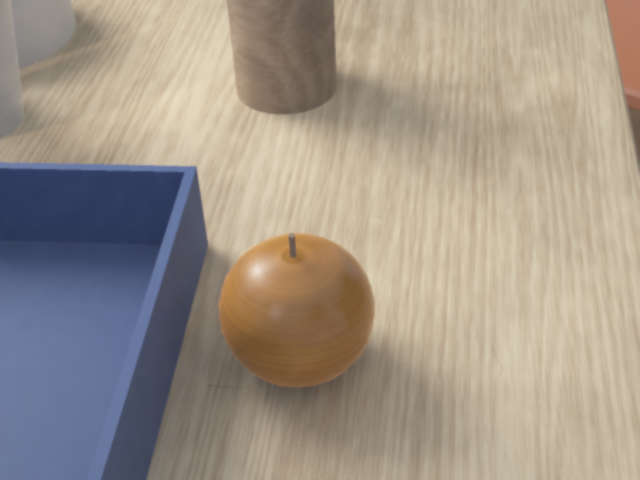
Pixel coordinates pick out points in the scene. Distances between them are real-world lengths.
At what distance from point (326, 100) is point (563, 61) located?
0.144 meters

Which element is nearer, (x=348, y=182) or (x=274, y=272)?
(x=274, y=272)

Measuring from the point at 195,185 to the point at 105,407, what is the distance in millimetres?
104

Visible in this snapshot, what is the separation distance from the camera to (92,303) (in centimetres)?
42.2

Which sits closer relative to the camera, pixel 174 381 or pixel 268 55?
pixel 174 381

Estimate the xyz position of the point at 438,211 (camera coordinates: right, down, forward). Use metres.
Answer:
(0.057, -0.014, 0.466)

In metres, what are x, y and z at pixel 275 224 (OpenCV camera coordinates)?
(-0.021, -0.007, 0.463)

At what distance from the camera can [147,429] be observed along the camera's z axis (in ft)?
1.161

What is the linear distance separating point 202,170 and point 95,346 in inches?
5.10

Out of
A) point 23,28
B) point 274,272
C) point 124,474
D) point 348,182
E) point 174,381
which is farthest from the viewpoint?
point 23,28

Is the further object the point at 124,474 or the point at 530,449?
the point at 530,449

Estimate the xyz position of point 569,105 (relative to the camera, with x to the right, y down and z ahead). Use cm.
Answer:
(13.7, -7.4, 53.2)

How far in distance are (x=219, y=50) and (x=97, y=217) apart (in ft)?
0.616

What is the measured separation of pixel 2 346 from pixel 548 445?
0.737ft

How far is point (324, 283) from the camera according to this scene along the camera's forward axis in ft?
1.161

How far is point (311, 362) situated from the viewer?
355mm

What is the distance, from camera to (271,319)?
0.350 m

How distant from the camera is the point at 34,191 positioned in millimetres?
436

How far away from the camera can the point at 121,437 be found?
32.1 centimetres

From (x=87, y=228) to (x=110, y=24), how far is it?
222 millimetres

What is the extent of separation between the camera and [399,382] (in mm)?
385

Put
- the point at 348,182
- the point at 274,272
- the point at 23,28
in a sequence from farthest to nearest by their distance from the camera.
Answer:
the point at 23,28
the point at 348,182
the point at 274,272

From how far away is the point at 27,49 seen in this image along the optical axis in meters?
0.581
